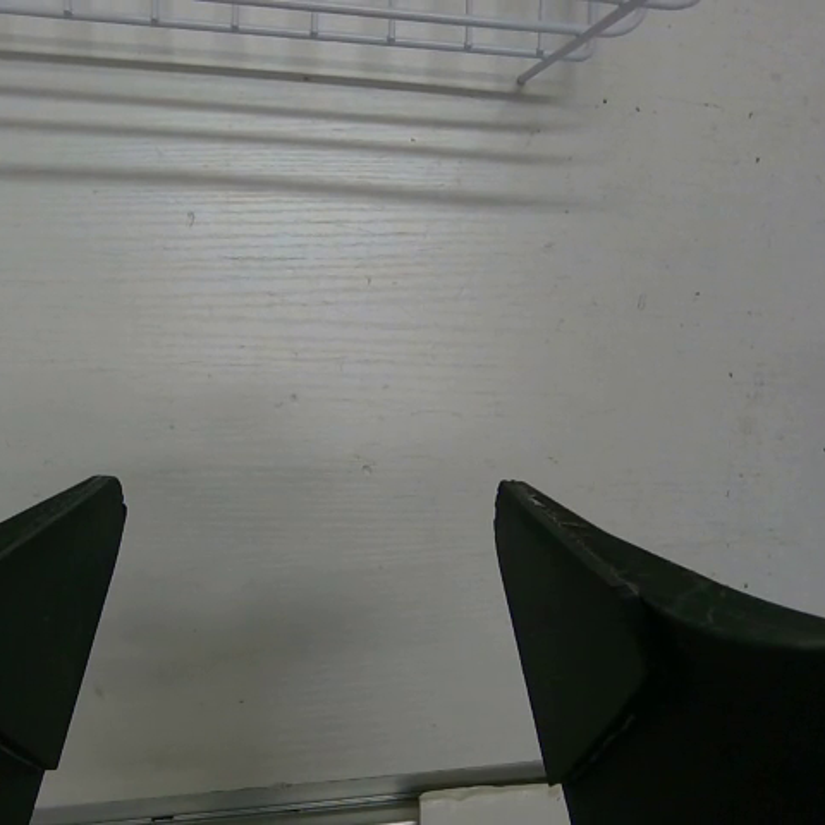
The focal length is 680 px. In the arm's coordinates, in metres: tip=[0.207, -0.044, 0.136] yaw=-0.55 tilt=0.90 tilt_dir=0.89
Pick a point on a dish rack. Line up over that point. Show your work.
Dish rack: pixel (545, 33)
Where the gripper would land: (267, 461)
Error right in the picture ≈ 0.118 m
Error up in the picture ≈ 0.183 m
Picture right, in the arm's axes = (cos(yaw), sin(yaw)) = (cos(-0.55), sin(-0.55)) = (0.853, -0.523)
Picture up, in the arm's axes = (-sin(yaw), cos(yaw)) = (0.523, 0.853)
Move = error right * picture right + error up * picture up = 0.118 * (0.853, -0.523) + 0.183 * (0.523, 0.853) = (0.196, 0.094) m
Goal = tip + move = (0.207, -0.044) + (0.196, 0.094) = (0.403, 0.050) m
Length of the move = sqrt(0.196^2 + 0.094^2) = 0.217 m
Lined up before moving (within 0.02 m)? 0.217 >= 0.02, so no
